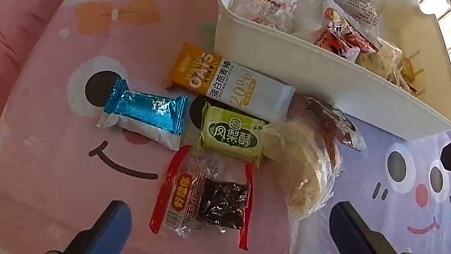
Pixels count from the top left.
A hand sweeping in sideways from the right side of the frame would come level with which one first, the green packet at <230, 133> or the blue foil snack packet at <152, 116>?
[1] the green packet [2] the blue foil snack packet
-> 1
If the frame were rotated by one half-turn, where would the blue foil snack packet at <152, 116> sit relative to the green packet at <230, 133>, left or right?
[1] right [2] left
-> 1
